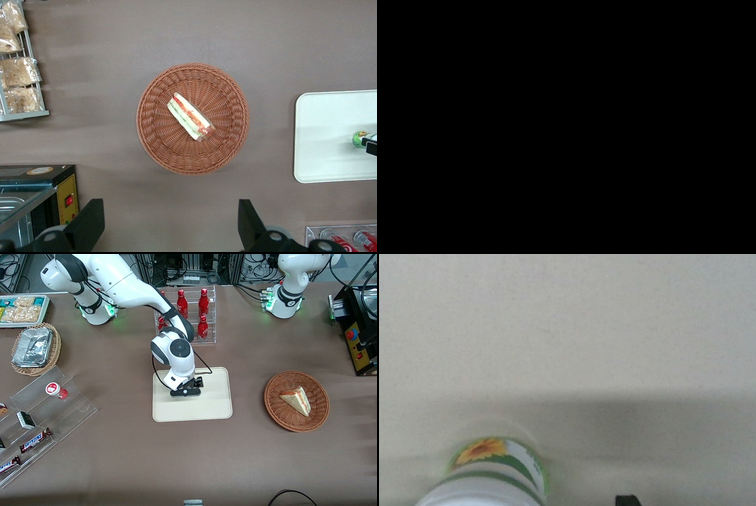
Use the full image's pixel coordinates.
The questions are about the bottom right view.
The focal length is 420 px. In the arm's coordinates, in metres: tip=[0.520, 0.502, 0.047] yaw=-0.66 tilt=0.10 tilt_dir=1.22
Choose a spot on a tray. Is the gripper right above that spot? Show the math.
Tray: at (689, 313)
Going straight down, the gripper lands at: (495, 499)
Error right in the picture ≈ 0.092 m
Error up in the picture ≈ 0.071 m
Picture right, in the arm's axes = (cos(yaw), sin(yaw)) = (cos(-0.66), sin(-0.66)) = (0.790, -0.613)
Picture up, in the arm's axes = (-sin(yaw), cos(yaw)) = (0.613, 0.790)
Move = error right × picture right + error up × picture up = 0.092 × (0.790, -0.613) + 0.071 × (0.613, 0.790) = (0.116, 0.000) m
Goal = tip + move = (0.520, 0.502) + (0.116, 0.000) = (0.636, 0.502) m
Distance to move = √(0.116² + 0.000²) = 0.116 m
Lined up (within 0.02 m)? 0.116 ≥ 0.02, so no
